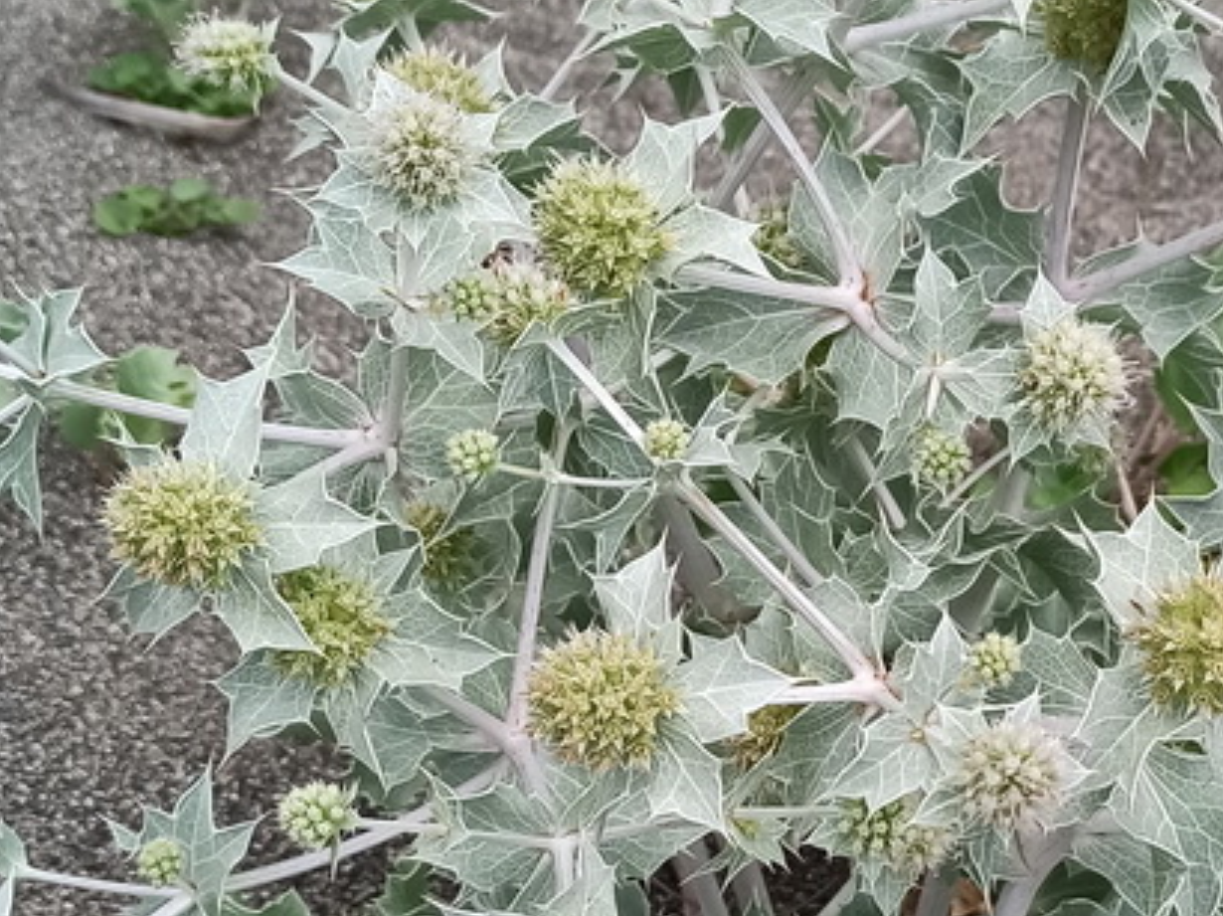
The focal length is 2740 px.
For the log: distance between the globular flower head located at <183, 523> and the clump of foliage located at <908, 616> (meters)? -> The Euclidean distance from the globular flower head located at <183, 523> to the clump of foliage located at <908, 616> measures 0.137 m.
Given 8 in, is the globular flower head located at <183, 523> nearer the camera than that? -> nope
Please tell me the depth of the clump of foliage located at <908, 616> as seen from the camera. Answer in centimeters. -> From the lens, the clump of foliage located at <908, 616> is about 51.9 cm away.
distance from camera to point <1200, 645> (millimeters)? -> The z-distance from the camera to point <1200, 645> is 458 mm.
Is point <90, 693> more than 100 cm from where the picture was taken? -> nope
